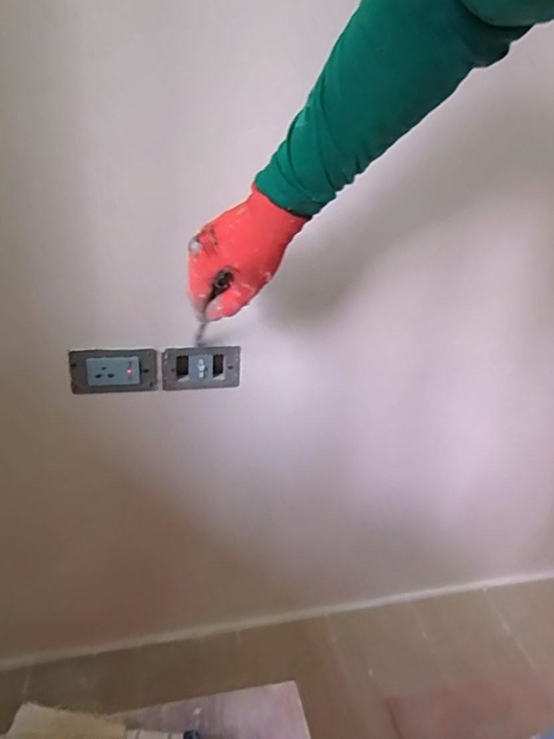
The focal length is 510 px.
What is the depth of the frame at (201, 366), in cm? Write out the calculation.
Endpoints: (161, 370), (240, 366)
True size ≈ 11.8 cm
Size in the image = √((240 − 161)² + (370 − 366)²) = 79 px
Depth = focal length × true size / size in the image = 510 × 11.8 / 79 = 76.2 cm
